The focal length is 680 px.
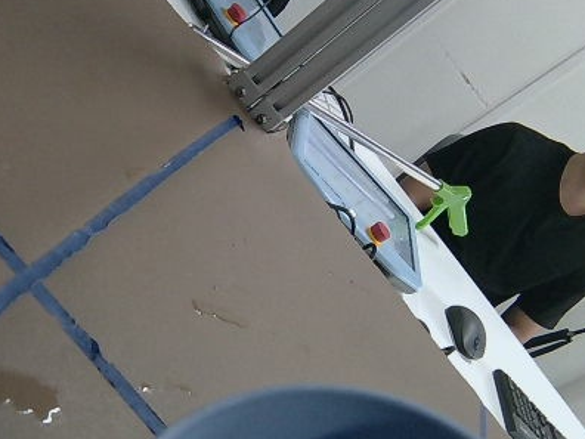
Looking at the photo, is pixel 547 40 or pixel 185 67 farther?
pixel 547 40

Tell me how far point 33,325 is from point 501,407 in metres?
0.969

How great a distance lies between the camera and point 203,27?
991mm

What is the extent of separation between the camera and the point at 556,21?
237.0cm

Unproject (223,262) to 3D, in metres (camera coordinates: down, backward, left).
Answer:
(0.030, -0.478, 0.048)

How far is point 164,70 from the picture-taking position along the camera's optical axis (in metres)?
0.576

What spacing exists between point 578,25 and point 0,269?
2419mm

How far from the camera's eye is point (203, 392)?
381 mm

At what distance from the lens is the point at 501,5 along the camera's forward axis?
2382 millimetres

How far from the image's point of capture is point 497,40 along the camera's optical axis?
2427 mm

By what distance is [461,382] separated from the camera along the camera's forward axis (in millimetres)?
725

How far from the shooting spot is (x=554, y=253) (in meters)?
1.580

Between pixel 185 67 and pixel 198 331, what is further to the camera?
pixel 185 67

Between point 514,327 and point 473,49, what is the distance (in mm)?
1161

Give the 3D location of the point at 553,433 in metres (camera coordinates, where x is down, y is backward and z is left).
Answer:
(0.374, -1.211, -0.454)

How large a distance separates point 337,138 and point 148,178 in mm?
688

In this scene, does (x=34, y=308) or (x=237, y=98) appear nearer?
(x=34, y=308)

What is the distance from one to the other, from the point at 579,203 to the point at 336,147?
743 millimetres

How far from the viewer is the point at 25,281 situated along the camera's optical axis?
32.1 cm

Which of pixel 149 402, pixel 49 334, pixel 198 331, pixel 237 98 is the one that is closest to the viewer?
pixel 49 334

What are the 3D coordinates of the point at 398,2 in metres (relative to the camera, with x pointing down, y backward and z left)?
(-0.185, -0.593, -0.089)

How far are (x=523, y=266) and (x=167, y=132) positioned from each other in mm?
1252

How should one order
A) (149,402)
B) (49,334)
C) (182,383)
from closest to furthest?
(49,334)
(149,402)
(182,383)
